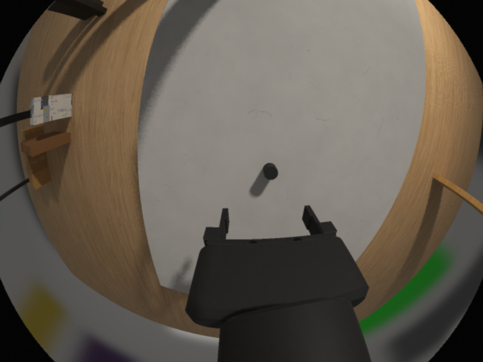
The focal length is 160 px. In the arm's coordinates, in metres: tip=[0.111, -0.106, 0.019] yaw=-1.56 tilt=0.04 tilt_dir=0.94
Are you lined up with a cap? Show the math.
Cap: pixel (270, 171)
Spot straight below the gripper: (261, 180)
Gap right in the picture ~ 0.011 m
Gap up in the picture ~ 0.021 m
Picture right, in the arm's axes = (cos(yaw), sin(yaw)) = (cos(-1.56), sin(-1.56)) = (0.011, -1.000)
Picture up, in the arm's axes = (-sin(yaw), cos(yaw)) = (1.000, 0.011)
Move = gap right * picture right + gap up * picture up = 0.011 * (0.011, -1.000) + 0.021 * (1.000, 0.011) = (0.021, -0.011) m
Goal = tip + move = (0.111, -0.106) + (0.021, -0.011) = (0.132, -0.117) m
Distance to move = sqrt(0.021**2 + (-0.011)**2) = 0.024 m
Lined up (within 0.02 m)? 0.024 >= 0.02, so no
